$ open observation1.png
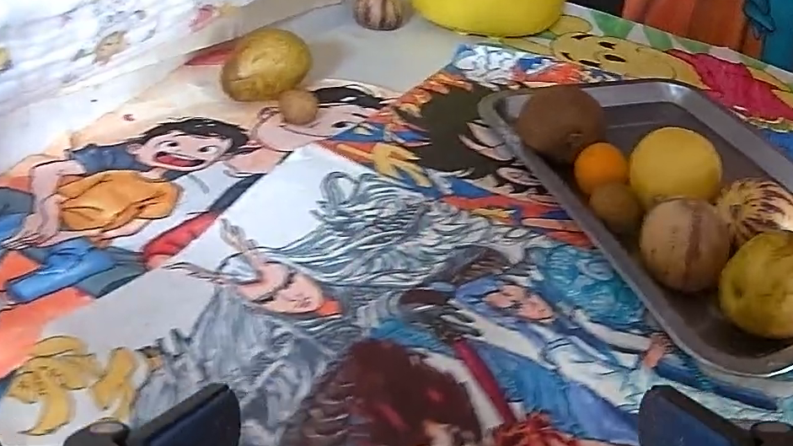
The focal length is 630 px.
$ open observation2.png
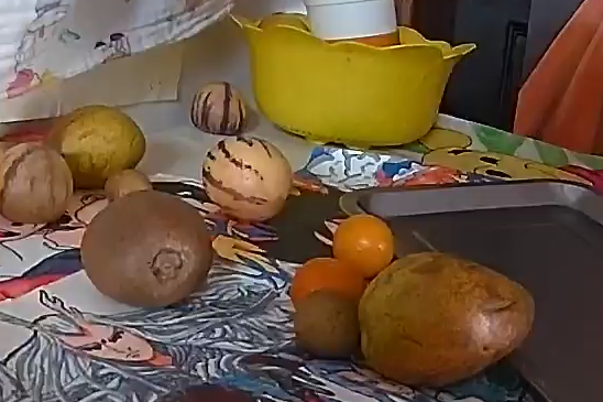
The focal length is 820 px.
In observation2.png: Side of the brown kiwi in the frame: left.
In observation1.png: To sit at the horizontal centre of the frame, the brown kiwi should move left.
